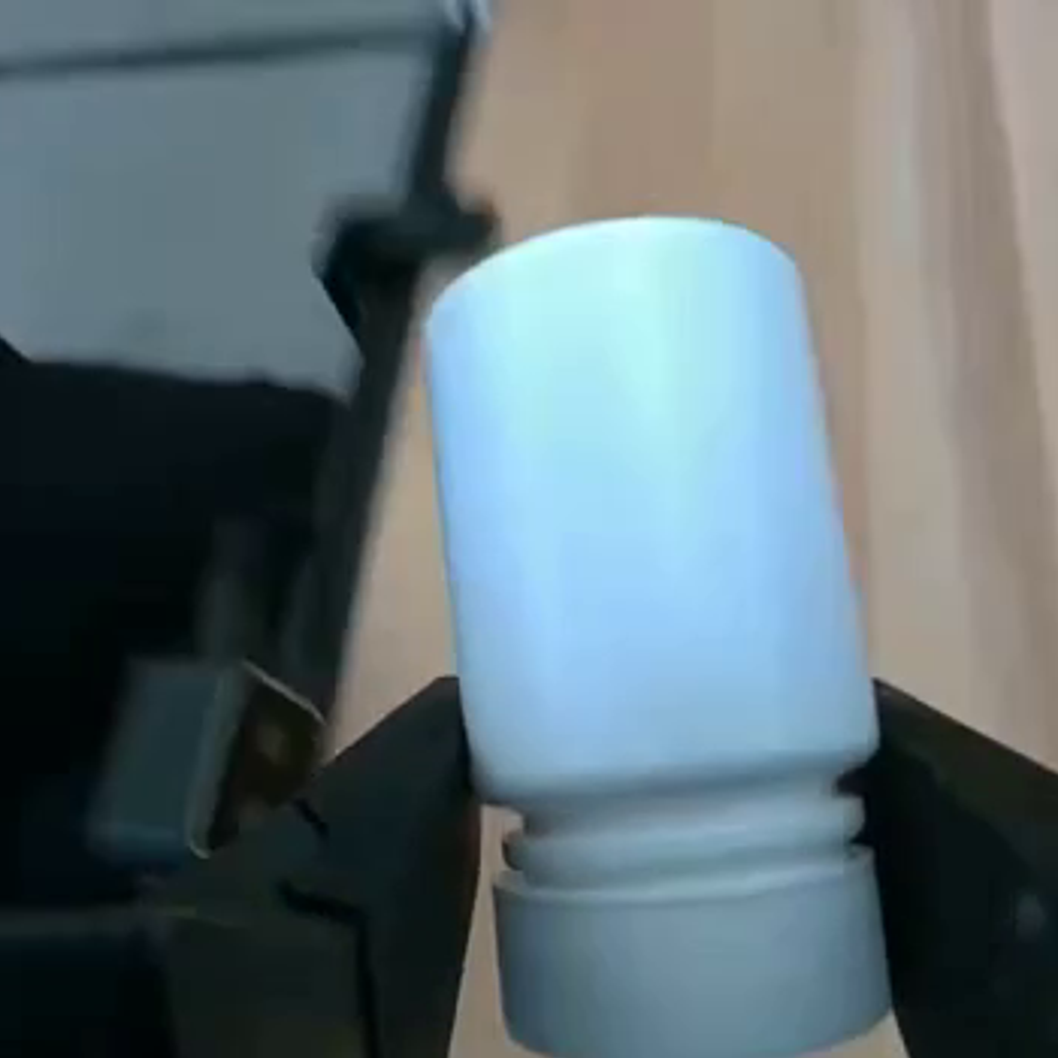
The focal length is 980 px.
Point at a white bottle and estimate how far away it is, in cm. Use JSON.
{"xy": [663, 675], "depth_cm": 8.1}
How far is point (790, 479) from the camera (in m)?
0.088
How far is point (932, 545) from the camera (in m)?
0.235
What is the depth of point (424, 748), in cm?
8.4
